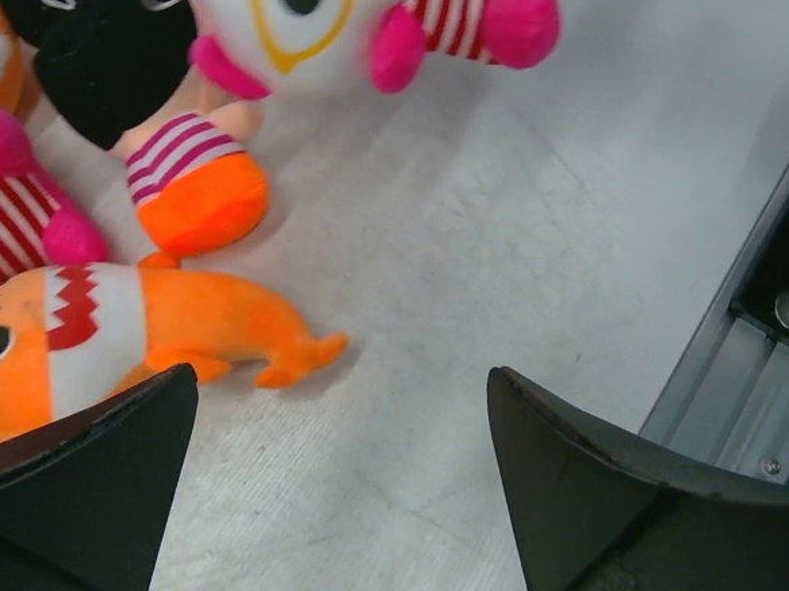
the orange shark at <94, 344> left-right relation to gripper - Left.
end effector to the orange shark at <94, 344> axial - 0.08 meters.
